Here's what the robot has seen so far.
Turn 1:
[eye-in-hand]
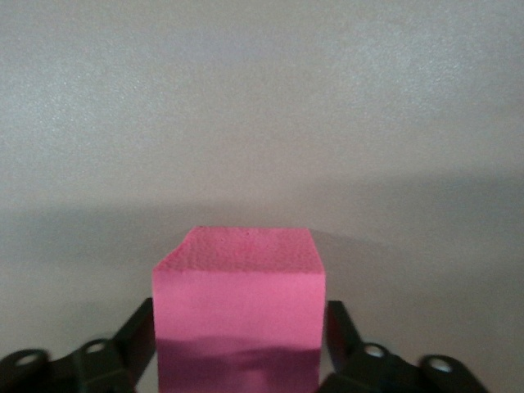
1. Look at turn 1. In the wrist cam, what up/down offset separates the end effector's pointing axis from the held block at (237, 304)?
Up by 0.031 m.
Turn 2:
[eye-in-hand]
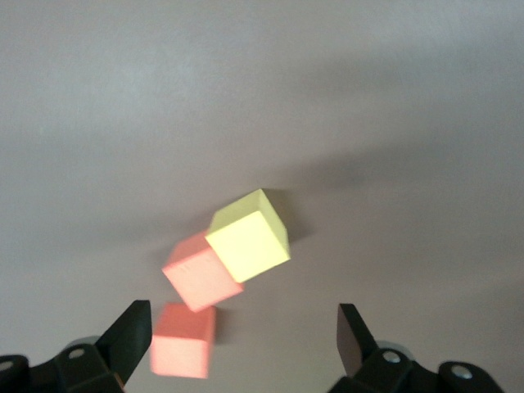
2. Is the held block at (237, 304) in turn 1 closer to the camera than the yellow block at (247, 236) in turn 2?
Yes.
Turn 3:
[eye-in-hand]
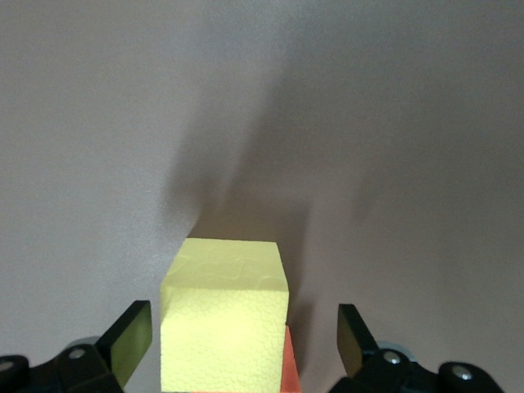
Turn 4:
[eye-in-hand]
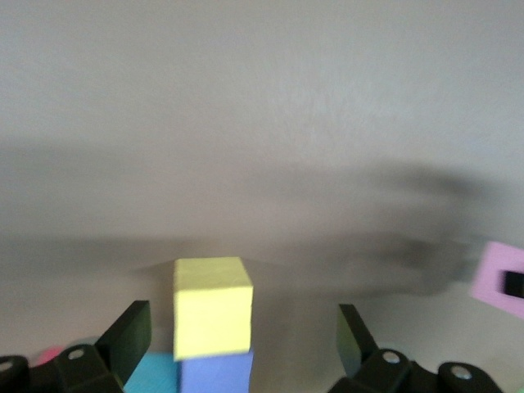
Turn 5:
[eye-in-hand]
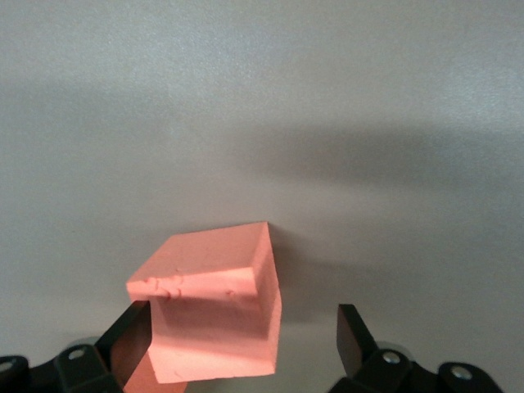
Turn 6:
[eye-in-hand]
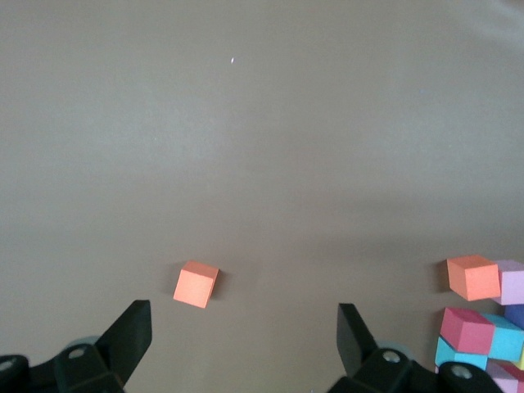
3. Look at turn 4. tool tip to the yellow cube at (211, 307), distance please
~0.083 m.
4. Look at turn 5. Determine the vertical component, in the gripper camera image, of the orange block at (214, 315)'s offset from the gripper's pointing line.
Up by 0.010 m.
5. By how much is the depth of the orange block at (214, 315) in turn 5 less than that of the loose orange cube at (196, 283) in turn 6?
0.436 m.
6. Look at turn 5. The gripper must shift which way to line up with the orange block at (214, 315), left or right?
Left.
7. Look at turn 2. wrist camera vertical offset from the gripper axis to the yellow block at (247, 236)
Up by 0.016 m.
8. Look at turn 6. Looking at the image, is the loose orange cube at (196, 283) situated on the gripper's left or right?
Left.
